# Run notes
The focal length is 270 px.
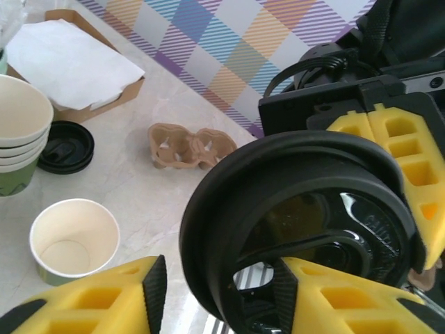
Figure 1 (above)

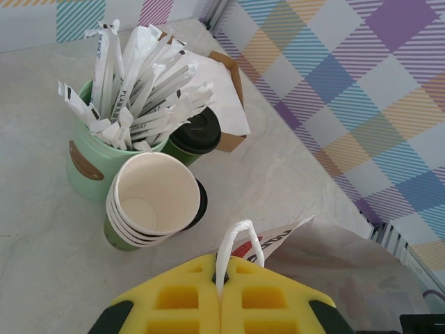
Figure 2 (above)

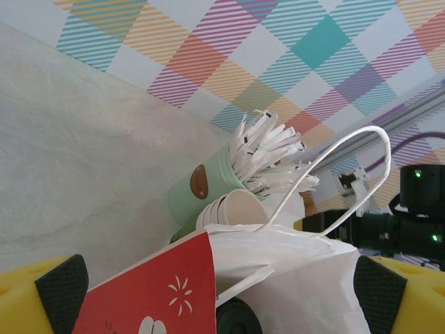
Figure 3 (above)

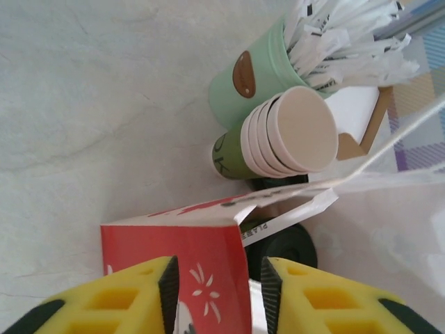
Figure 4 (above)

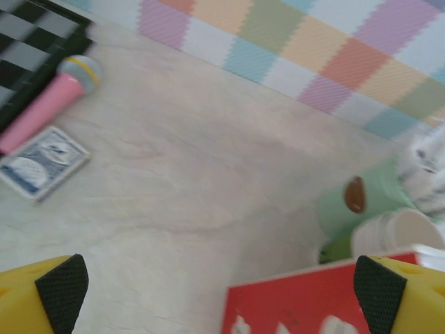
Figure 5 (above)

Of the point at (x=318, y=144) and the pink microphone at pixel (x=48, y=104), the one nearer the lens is the pink microphone at pixel (x=48, y=104).
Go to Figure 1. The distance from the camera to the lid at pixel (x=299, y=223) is 0.088 m.
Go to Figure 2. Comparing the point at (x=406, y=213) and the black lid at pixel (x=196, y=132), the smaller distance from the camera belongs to the black lid at pixel (x=196, y=132).
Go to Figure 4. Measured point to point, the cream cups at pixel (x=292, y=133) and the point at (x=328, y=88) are 0.060 m apart.
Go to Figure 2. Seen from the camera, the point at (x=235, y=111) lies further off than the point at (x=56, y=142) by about 0.138 m.
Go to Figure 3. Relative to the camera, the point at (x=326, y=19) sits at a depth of 0.495 m.
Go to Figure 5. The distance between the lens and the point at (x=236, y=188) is 0.443 m.
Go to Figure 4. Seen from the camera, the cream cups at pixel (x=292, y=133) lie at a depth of 0.304 m.
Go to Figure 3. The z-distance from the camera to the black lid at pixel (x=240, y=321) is 0.301 m.
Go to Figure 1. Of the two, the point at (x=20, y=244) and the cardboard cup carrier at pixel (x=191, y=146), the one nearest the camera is the point at (x=20, y=244).
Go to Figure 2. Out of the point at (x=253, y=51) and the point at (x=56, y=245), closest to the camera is the point at (x=56, y=245).
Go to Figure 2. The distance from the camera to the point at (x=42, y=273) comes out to 0.326 m.
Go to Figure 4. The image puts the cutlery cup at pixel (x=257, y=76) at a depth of 0.314 m.
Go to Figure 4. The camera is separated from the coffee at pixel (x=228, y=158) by 0.335 m.
